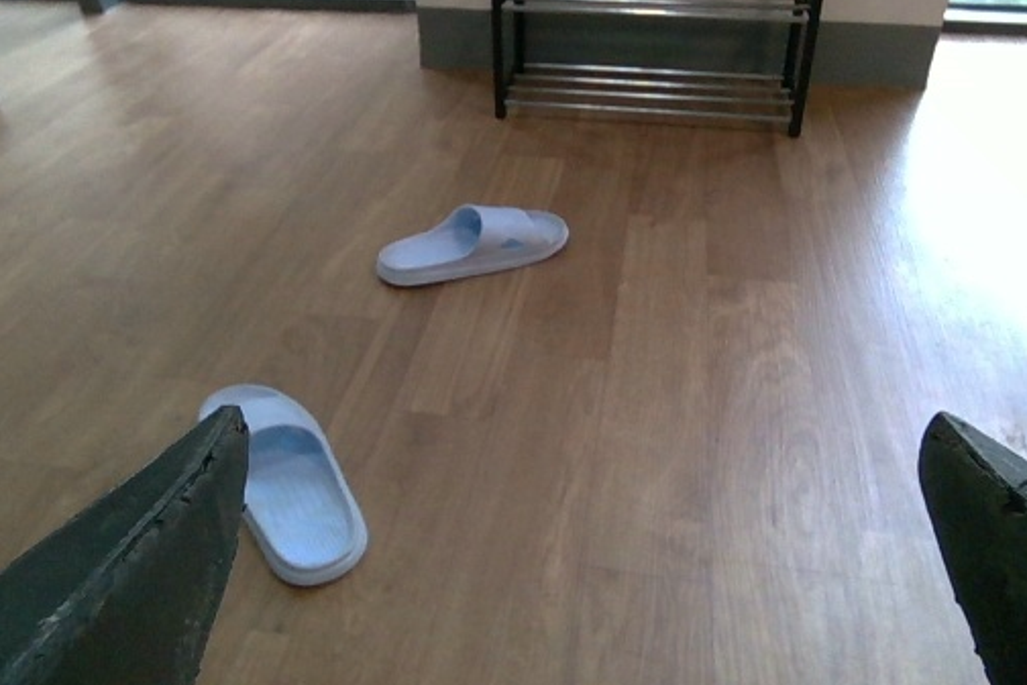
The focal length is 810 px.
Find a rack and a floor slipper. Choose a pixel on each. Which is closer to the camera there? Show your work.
Rack: pixel (628, 90), depth ≈ 148.0 cm
Floor slipper: pixel (479, 241), depth ≈ 99.6 cm
Compare the depths: 99.6 < 148.0
Closer to the camera: floor slipper
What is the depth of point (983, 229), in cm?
109.0
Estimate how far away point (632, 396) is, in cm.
83.4
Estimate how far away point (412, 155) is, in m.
1.30
